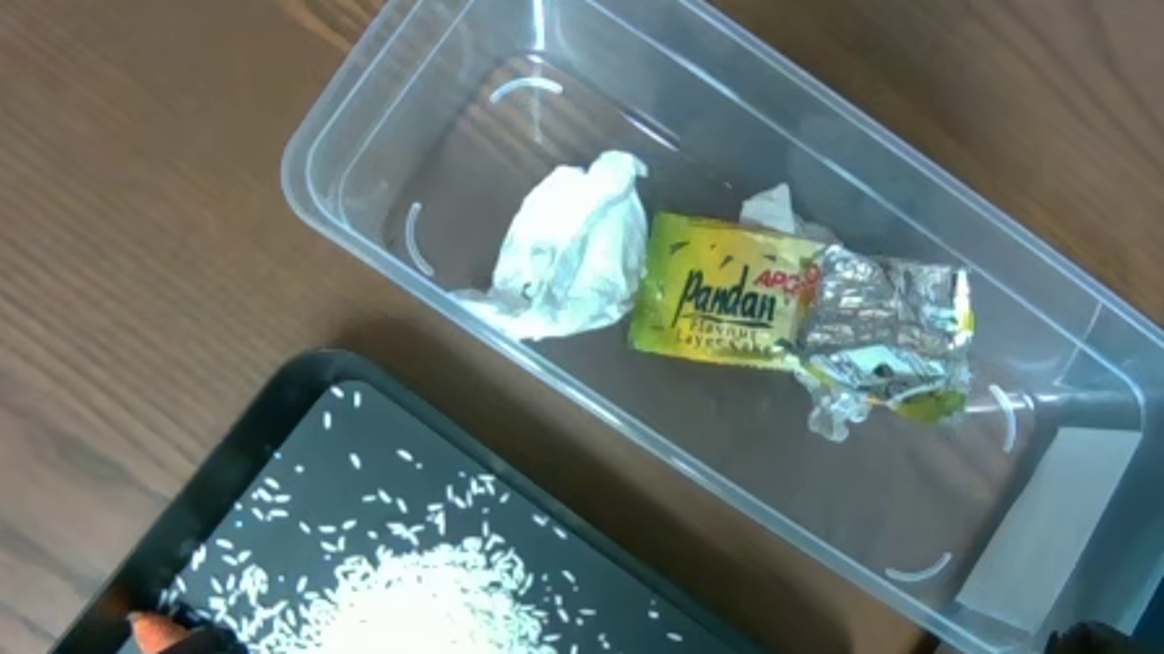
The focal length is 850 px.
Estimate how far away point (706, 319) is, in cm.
33.4
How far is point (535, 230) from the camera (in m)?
0.329
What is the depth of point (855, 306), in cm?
31.5
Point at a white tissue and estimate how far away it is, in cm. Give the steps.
Pixel: (571, 251)
Edges: (520, 209), (634, 295)
Span in the image = sqrt((634 - 520)^2 + (295 - 209)^2) = 143 px
Physical span: about 5.6 cm
Depth = focal length * physical span / span in the image = 850 * 5.6 / 143 = 33.3 cm
